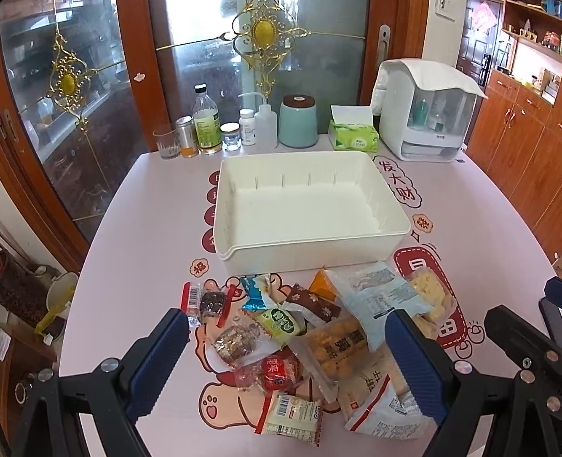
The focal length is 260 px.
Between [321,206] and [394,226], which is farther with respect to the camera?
[321,206]

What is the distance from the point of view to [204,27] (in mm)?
512

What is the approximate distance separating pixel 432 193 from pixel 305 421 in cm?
58.2

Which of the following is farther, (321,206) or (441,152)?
(441,152)

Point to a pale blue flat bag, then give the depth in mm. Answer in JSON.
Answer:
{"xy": [382, 297], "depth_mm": 322}

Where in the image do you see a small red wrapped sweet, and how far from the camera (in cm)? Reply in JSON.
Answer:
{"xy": [279, 372], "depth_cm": 28.7}

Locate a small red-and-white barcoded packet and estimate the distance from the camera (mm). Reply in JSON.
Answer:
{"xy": [192, 297], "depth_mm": 392}

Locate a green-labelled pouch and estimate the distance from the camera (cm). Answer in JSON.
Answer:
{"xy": [283, 321], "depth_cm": 35.0}

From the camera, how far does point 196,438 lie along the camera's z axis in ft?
0.800

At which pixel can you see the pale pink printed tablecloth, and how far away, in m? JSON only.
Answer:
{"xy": [151, 208], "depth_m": 0.550}

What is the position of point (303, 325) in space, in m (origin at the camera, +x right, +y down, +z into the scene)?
(0.033, 0.138, 0.352)

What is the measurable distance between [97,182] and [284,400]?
1001mm

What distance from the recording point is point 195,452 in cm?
22.9

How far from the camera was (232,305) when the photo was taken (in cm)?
38.7

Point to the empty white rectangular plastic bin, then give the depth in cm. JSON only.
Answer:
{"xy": [307, 208], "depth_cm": 53.5}

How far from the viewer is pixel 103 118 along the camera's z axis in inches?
25.84

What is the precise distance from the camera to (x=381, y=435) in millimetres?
224

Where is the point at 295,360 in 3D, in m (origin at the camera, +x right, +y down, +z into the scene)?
(0.019, 0.175, 0.312)

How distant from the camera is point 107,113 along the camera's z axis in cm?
65.0

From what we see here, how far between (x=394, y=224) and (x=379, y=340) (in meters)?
0.226

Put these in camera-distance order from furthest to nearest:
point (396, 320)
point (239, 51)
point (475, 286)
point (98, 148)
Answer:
point (98, 148) → point (239, 51) → point (475, 286) → point (396, 320)

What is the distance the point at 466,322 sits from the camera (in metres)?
0.343

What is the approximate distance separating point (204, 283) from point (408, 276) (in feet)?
1.141
